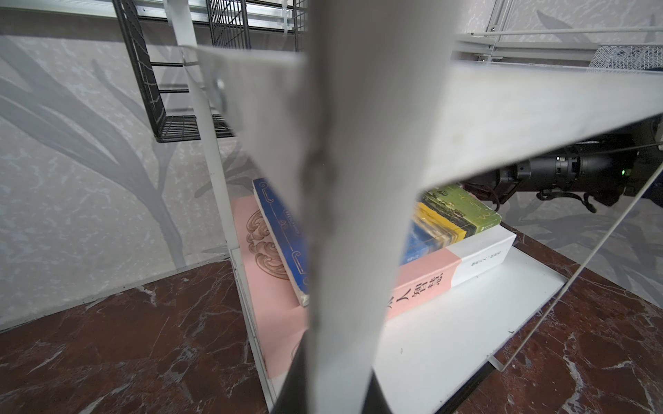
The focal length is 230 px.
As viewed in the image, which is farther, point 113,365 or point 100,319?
point 100,319

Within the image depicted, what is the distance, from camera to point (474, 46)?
1.943ft

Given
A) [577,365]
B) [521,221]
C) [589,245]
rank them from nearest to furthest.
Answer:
[577,365]
[589,245]
[521,221]

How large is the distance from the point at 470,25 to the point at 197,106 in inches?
27.80

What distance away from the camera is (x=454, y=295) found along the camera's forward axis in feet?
0.728

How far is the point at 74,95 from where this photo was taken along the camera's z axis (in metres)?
0.299

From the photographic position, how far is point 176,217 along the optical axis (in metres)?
0.428

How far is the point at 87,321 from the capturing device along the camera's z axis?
14.03 inches

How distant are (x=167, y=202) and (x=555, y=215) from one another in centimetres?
90.0

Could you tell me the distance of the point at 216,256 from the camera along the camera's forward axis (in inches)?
19.13

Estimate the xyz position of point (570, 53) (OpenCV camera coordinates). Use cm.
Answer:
(53.2, -31.7, 51.2)

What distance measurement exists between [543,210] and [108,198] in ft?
3.153

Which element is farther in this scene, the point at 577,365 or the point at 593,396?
the point at 577,365

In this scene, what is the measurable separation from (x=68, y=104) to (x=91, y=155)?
0.213ft

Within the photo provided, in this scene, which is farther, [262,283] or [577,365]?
[577,365]

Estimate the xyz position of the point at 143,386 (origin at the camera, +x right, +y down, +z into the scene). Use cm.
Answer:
(-23.8, 21.5, 29.4)

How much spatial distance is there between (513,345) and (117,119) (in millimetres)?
675

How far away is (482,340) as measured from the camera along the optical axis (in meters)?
0.188

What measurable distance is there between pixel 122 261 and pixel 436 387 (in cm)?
51.3

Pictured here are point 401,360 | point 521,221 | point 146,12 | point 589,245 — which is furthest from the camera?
point 521,221

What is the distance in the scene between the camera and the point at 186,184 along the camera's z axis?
1.353 ft

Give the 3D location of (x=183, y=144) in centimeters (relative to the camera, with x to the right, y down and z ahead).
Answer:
(-24.4, -9.6, 38.3)

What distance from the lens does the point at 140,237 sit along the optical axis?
0.411 m
